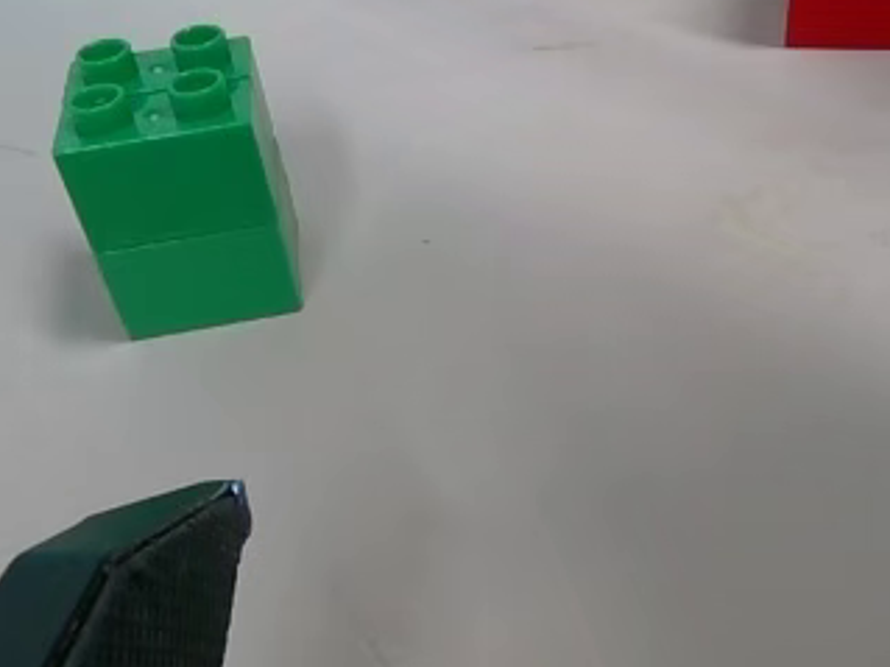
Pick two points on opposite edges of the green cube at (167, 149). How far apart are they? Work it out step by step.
True size ~ 4.7 cm
Endpoints: (150, 50), (198, 328)
Size in the image = sqrt((198 - 150)**2 + (328 - 50)**2) = 282 px
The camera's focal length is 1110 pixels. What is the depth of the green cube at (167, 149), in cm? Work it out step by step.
Distance from the camera = focal length * true size / size in the image = 1110 * 4.7 / 282 = 18.5 cm
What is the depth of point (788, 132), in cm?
22.8
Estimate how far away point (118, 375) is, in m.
0.192
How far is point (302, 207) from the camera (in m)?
0.222
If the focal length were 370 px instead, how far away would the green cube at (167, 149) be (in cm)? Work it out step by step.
Distance from the camera = focal length * true size / size in the image = 370 * 4.7 / 282 = 6.2 cm
